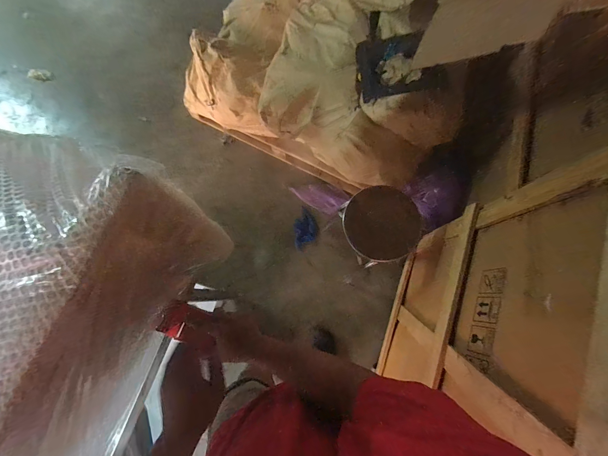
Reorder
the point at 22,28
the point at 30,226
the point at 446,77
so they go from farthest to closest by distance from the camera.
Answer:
1. the point at 22,28
2. the point at 446,77
3. the point at 30,226

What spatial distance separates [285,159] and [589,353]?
4.290 ft

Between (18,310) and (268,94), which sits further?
(268,94)

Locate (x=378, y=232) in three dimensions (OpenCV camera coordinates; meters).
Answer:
(0.292, 0.019, 1.086)

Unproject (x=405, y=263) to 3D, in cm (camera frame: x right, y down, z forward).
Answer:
(48.4, 16.7, 132.1)

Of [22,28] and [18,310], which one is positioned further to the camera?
[22,28]

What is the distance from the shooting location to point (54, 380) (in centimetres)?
27.5

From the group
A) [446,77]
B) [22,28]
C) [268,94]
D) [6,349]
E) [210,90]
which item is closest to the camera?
[6,349]

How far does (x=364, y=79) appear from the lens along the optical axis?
3.534 ft

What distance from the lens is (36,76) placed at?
1.650 meters

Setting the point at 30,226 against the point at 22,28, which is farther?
the point at 22,28

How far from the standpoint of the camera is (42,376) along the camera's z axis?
26.1 centimetres

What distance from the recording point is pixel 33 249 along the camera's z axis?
0.278m

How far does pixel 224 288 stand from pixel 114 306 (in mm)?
950

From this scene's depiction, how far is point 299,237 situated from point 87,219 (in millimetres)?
1172

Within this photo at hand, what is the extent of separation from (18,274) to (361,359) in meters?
1.273

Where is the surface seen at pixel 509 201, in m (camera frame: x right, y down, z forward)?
(0.558, -0.071, 0.755)

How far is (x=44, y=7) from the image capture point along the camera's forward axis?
1807 millimetres

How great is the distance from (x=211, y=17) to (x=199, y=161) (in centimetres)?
98.8

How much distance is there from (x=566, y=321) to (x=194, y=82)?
1.547 metres

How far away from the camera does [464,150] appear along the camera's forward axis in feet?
3.407

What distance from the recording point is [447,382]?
72.5 cm

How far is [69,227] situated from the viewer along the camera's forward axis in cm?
28.1
